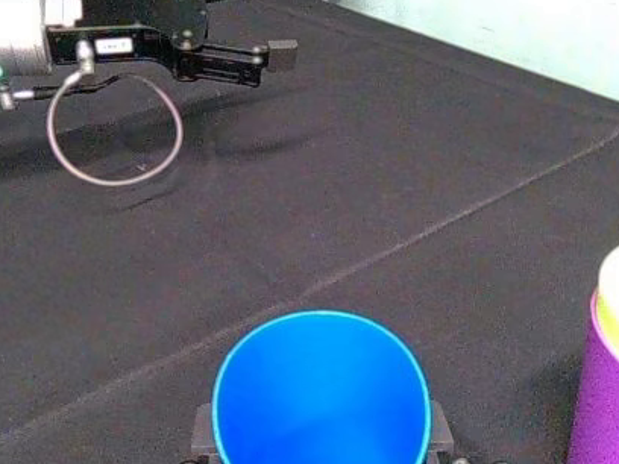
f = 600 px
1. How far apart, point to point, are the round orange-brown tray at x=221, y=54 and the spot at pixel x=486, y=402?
not in view
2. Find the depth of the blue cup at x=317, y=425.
0.195 m
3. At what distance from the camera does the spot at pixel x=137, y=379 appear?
0.271 m
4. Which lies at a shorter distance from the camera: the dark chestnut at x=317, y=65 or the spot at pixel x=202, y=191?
not in this picture
